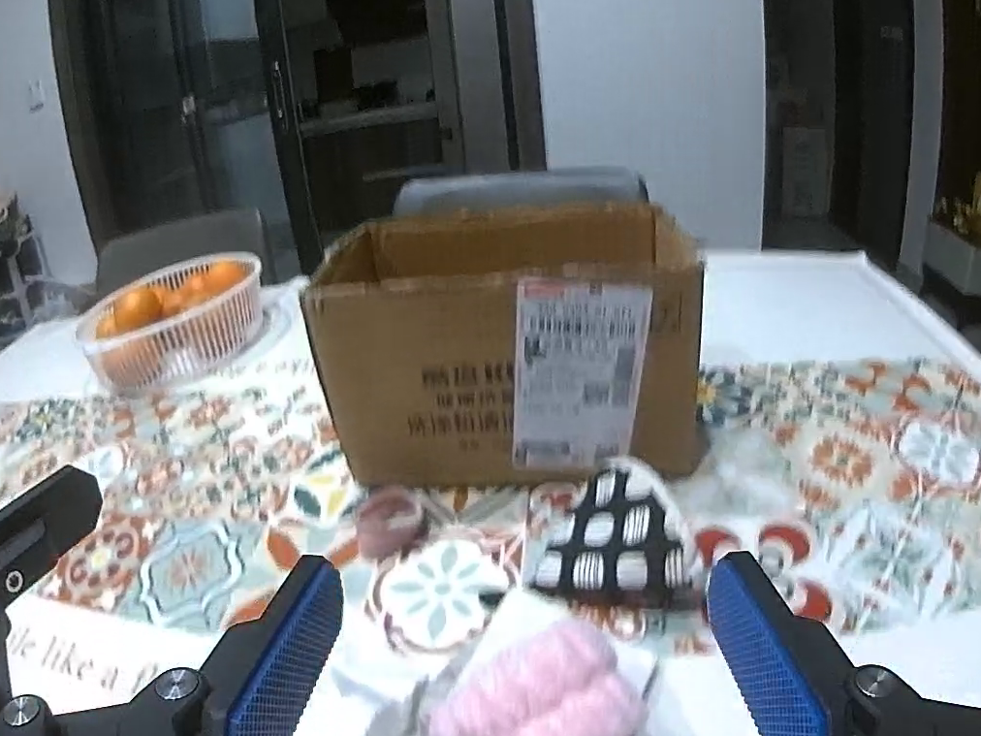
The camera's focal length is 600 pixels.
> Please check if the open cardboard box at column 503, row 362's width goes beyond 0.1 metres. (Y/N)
Y
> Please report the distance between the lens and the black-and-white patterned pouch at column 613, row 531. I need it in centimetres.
30.1 centimetres
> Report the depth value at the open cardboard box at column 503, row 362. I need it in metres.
0.341 metres
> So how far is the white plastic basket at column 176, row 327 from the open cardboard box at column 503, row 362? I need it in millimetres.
409 millimetres
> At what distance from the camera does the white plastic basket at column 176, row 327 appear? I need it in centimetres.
54.6 centimetres
